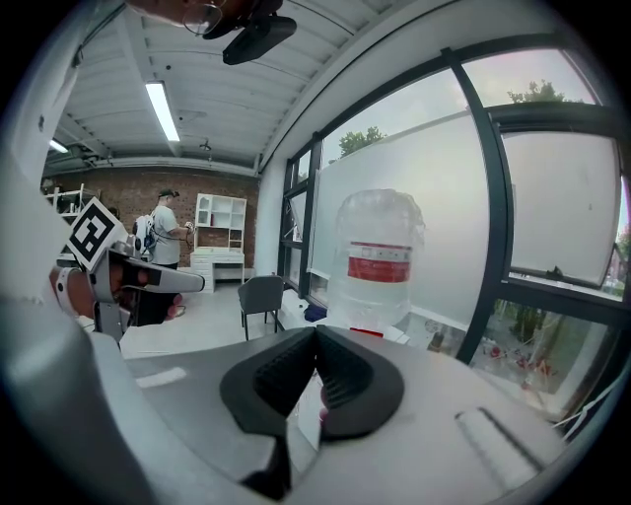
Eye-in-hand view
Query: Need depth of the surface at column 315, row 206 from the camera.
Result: It's 179 centimetres away.
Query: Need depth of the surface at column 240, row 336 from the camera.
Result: It's 150 centimetres away.
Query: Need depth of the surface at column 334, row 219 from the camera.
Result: It's 149 centimetres away.
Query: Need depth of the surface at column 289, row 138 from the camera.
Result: It's 189 centimetres away.
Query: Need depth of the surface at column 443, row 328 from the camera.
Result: It's 73 centimetres away.
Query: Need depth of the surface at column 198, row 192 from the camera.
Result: It's 258 centimetres away.
